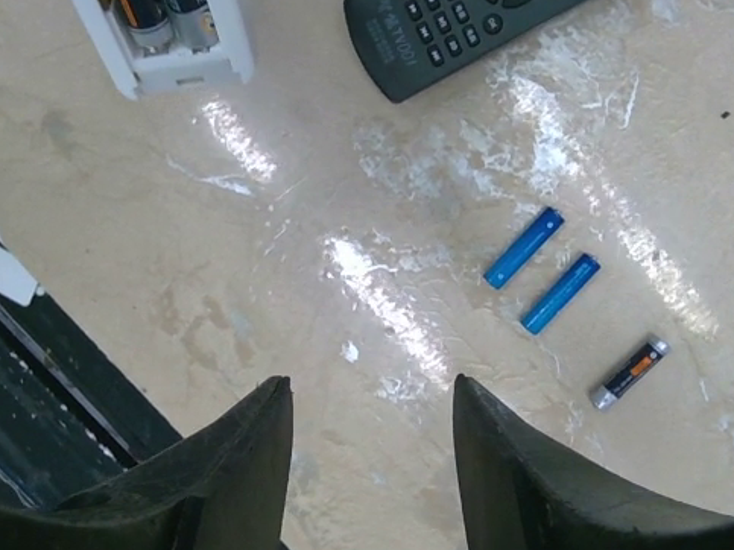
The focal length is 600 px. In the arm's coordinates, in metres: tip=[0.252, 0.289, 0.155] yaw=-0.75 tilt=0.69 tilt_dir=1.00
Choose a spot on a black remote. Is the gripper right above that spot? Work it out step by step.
Black remote: pixel (458, 0)
Going straight down, the gripper lands at: (418, 295)
Gap right in the image ≈ 0.016 m
Gap up in the image ≈ 0.122 m
Image right, in the arm's axes = (cos(yaw), sin(yaw)) = (cos(-0.75), sin(-0.75)) = (0.732, -0.682)
Image up, in the arm's axes = (-sin(yaw), cos(yaw)) = (0.682, 0.732)
Move = gap right · image right + gap up · image up = 0.016 · (0.732, -0.682) + 0.122 · (0.682, 0.732) = (0.095, 0.078) m
Target = tip + move = (0.252, 0.289) + (0.095, 0.078) = (0.347, 0.367) m
Distance to move = √(0.095² + 0.078²) = 0.123 m
Lined up (within 0.02 m)? 0.123 ≥ 0.02, so no
